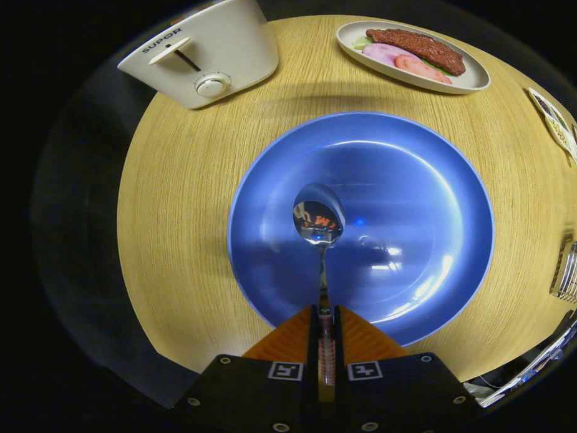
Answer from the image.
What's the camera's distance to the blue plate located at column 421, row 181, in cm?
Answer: 13.5 centimeters
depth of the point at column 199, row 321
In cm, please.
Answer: 19.9 centimeters
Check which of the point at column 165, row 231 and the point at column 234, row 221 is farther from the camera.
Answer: The point at column 165, row 231
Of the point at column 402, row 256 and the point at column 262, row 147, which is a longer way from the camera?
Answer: The point at column 262, row 147
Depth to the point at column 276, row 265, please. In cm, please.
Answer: 16.2 centimeters
